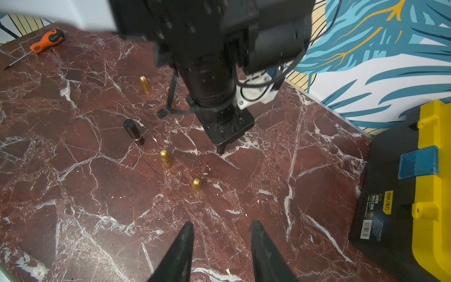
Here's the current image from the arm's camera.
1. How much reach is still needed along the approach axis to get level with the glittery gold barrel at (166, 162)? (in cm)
20.7 centimeters
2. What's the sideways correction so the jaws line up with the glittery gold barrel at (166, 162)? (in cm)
11.4 centimeters left
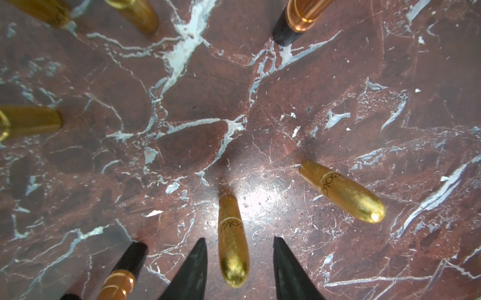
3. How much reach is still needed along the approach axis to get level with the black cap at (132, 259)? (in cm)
2.1 centimeters
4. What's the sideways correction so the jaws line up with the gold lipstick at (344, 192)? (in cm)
6.6 centimeters right
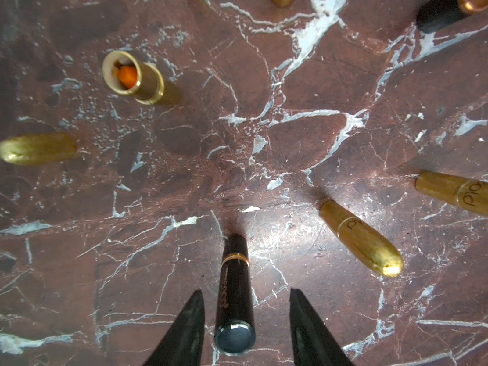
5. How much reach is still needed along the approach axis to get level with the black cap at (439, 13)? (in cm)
9.8 centimeters
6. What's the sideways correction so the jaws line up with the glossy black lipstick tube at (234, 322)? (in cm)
0.6 centimeters left
